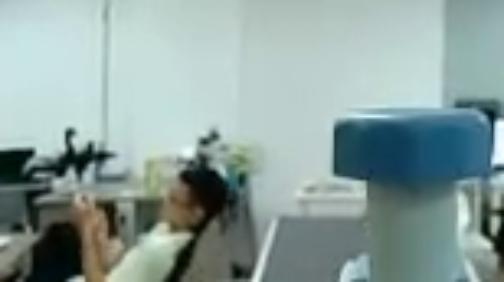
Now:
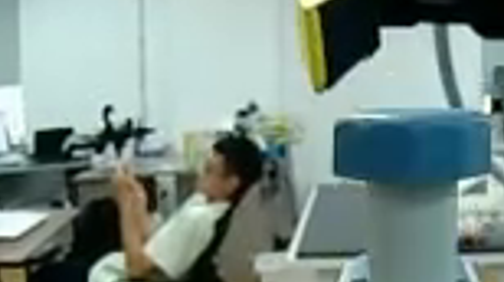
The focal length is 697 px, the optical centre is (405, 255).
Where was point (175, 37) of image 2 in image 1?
[138, 62]
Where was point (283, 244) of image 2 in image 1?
[242, 274]
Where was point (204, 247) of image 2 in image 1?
[165, 277]
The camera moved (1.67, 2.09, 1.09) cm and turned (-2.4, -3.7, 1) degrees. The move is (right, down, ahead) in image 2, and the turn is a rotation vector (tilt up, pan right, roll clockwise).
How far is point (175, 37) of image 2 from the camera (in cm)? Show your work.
In image 1: (138, 62)
Lens distortion: too large to triangulate
Depth by eye ≈ 482.9 cm
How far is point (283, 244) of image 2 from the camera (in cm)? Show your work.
In image 1: (242, 274)
Lens distortion: small
Without the rotation = (242, 274) rotated by (2.4, 3.7, -1) degrees = (289, 247)
Disparity in x = 289 - 283 = 6 px, too small to triangulate
Depth by eye ≈ 441.0 cm
